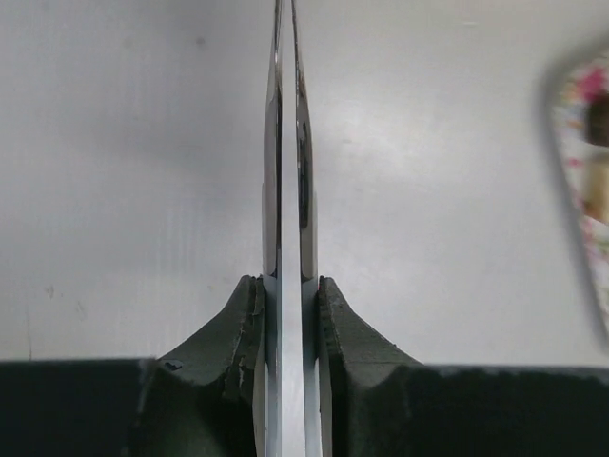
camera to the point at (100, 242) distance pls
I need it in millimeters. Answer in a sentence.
In this image, the depth of the point at (100, 242) is roughly 230 millimeters.
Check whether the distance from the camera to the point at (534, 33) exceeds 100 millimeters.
Yes.
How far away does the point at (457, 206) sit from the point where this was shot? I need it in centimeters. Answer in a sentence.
The distance from the camera to the point at (457, 206) is 24.0 centimeters.
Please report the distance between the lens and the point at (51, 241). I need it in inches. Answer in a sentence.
The point at (51, 241) has a depth from the camera of 9.0 inches.
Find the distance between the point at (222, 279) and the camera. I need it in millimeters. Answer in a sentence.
The estimated depth of the point at (222, 279) from the camera is 243 millimeters.
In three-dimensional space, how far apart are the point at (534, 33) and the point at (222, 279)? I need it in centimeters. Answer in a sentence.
The Euclidean distance from the point at (534, 33) to the point at (222, 279) measures 21.4 centimeters.
